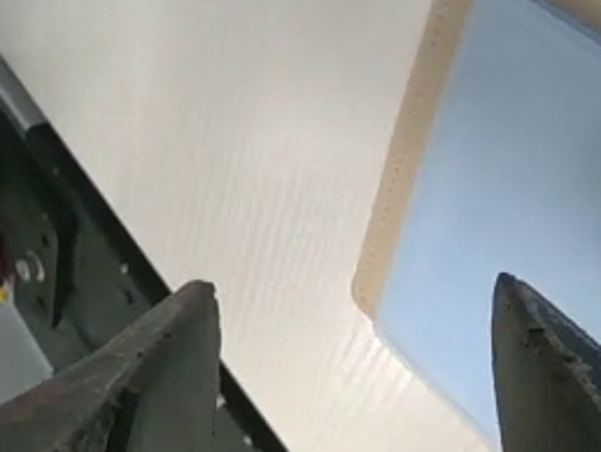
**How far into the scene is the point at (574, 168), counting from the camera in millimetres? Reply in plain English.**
The camera is 163 mm from the point at (574, 168).

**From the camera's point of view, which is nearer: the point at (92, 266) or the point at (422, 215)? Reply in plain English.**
Pretty sure it's the point at (422, 215).

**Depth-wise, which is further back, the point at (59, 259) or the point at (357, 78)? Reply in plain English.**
Looks like the point at (59, 259).

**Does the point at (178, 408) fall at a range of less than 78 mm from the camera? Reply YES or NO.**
NO

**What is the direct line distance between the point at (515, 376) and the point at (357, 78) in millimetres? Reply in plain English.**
Close to 97 mm.

